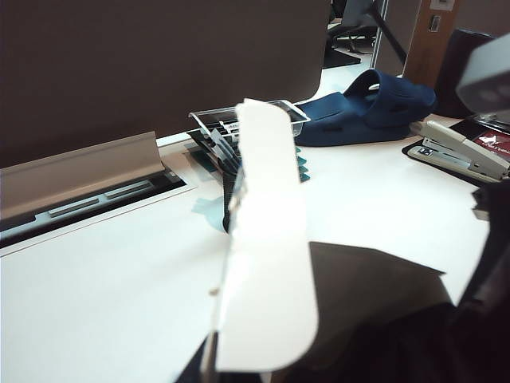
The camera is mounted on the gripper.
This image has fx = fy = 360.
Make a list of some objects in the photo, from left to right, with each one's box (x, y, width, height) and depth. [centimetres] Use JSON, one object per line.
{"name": "clear plastic box", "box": [189, 100, 121, 36], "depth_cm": 60.2}
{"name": "blue slipper", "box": [296, 69, 141, 77], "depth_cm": 66.4}
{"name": "stapler", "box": [407, 120, 103, 63], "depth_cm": 62.7}

